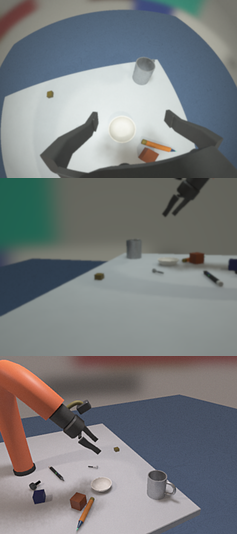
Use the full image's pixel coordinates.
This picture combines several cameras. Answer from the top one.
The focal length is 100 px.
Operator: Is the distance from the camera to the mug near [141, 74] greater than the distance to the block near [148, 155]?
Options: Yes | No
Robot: Yes
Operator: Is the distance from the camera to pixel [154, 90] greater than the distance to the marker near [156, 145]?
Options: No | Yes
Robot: Yes
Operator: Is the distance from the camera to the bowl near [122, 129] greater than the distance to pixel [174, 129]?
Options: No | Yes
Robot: Yes
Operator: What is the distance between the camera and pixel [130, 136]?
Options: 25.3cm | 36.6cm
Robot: 25.3cm
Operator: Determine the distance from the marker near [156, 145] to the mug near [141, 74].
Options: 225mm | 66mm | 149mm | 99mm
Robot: 225mm
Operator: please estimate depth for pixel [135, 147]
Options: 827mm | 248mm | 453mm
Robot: 248mm
